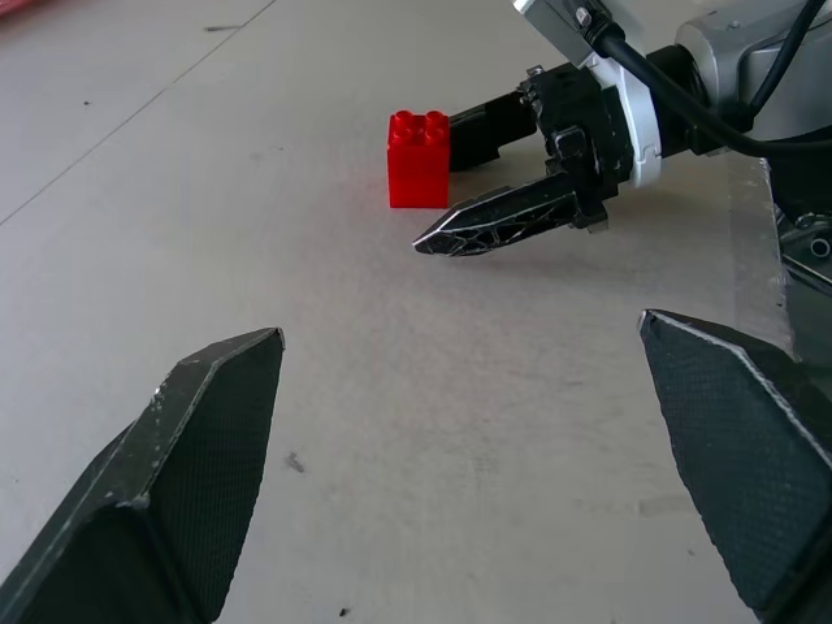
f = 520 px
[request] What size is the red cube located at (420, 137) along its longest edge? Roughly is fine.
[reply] 2 inches
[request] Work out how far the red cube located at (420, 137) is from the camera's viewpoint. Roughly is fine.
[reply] 10 inches
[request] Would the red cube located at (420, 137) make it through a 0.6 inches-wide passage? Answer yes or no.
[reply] No
